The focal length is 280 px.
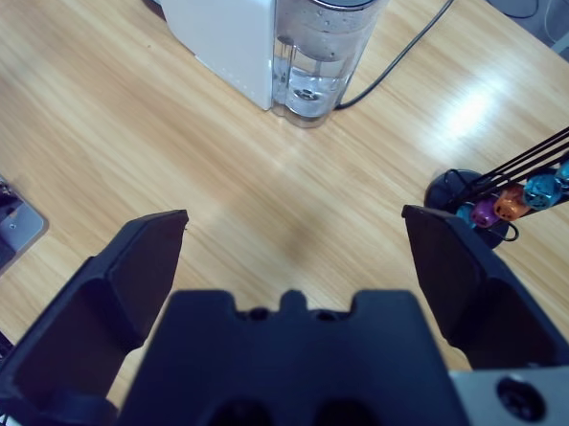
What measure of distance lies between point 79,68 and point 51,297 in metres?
0.288

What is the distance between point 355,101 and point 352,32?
15.7cm

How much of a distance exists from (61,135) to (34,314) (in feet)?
0.680

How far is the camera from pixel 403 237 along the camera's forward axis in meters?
0.347

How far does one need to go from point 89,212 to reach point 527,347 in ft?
1.262

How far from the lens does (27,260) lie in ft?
1.009

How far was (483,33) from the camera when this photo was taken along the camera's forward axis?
451 millimetres

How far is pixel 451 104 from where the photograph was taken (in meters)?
0.407

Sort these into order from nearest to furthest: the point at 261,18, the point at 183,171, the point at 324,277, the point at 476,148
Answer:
1. the point at 261,18
2. the point at 324,277
3. the point at 183,171
4. the point at 476,148

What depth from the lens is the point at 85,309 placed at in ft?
0.230

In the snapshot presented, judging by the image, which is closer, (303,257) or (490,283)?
(490,283)

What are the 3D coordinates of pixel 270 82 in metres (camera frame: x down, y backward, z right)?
(-0.147, -0.329, -0.015)

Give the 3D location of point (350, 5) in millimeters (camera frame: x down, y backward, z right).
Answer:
(-157, -219, 50)

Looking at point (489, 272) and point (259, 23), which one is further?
point (259, 23)

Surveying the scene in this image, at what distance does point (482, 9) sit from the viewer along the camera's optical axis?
0.466m

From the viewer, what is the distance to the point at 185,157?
1.165 ft

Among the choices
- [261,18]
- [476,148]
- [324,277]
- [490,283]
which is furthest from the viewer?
[476,148]

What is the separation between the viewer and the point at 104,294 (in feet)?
0.240

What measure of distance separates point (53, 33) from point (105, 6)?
81 mm

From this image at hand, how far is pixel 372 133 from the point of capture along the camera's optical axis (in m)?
0.385

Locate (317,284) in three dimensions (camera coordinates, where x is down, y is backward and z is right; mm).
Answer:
(83, -323, 38)

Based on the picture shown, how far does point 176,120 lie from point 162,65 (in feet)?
0.278

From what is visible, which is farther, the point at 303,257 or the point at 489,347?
the point at 303,257
